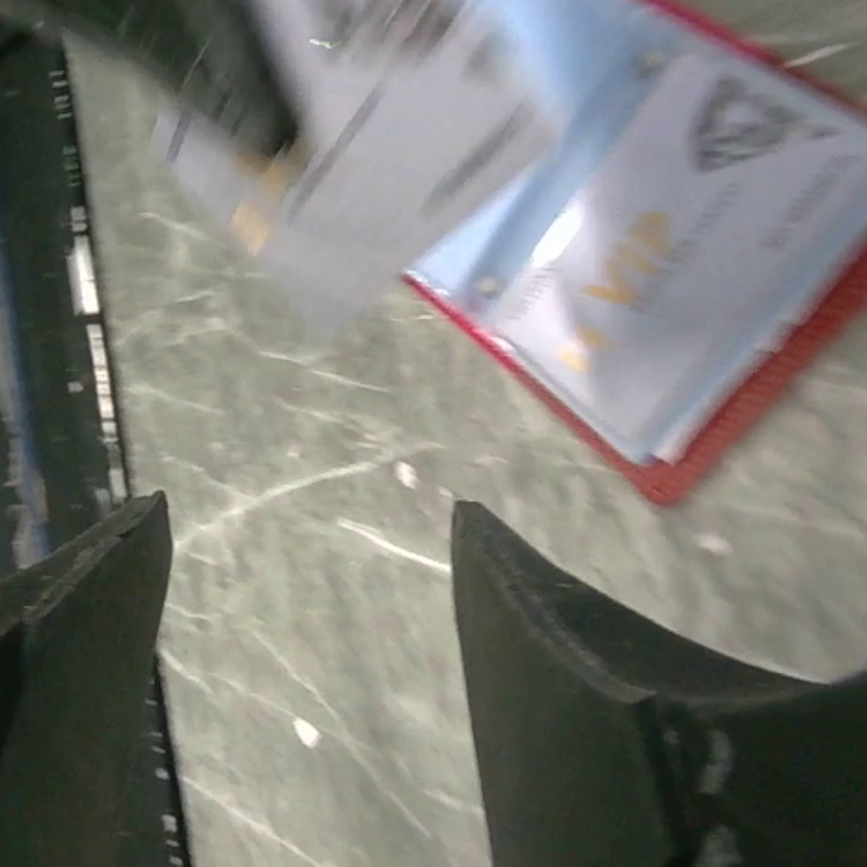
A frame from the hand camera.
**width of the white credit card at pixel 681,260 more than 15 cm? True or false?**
False

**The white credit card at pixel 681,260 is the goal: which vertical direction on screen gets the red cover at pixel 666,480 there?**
Up

